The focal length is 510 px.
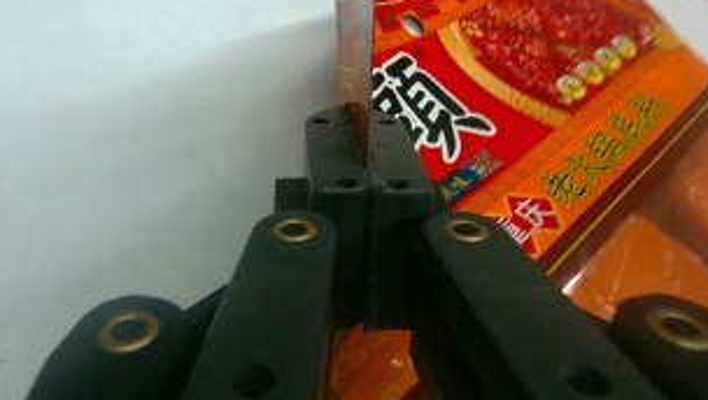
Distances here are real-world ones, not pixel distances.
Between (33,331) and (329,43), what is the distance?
0.328ft

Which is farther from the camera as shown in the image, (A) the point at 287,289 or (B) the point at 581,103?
(B) the point at 581,103

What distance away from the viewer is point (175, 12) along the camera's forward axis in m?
0.127

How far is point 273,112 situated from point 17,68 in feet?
0.191

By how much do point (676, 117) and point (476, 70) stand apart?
0.060m

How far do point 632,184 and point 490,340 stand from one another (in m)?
0.094

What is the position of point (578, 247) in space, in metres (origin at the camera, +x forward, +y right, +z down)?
(0.118, 0.050, 0.011)

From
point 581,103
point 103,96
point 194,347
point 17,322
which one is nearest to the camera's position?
point 194,347

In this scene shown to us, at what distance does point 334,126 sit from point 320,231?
0.117 feet

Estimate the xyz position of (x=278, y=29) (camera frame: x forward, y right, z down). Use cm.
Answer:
(13.6, -2.1, -4.7)

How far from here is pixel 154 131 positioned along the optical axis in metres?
0.110

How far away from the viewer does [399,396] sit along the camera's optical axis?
89 millimetres

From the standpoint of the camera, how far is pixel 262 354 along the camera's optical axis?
0.055 meters

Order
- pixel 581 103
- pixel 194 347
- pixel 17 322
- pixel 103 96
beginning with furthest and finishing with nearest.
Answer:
pixel 581 103
pixel 103 96
pixel 17 322
pixel 194 347

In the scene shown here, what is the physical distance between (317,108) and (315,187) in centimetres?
4.9

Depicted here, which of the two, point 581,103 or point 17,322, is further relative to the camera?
point 581,103

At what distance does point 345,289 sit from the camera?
8.9 centimetres

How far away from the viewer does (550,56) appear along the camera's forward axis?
0.156 m

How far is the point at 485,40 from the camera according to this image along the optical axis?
0.501 ft

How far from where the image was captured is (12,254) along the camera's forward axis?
0.293 ft

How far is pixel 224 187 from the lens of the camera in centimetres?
11.0

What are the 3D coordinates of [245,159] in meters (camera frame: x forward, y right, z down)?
(0.115, -0.025, -0.009)
